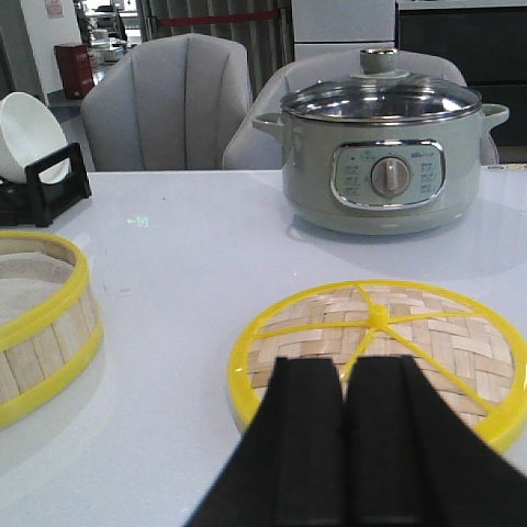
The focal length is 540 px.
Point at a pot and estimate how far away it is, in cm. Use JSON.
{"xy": [380, 142], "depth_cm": 55.1}
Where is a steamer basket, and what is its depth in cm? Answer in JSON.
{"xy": [46, 346], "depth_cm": 38.4}
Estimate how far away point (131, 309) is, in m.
0.502
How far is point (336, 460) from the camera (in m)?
0.084
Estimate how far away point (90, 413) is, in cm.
37.8
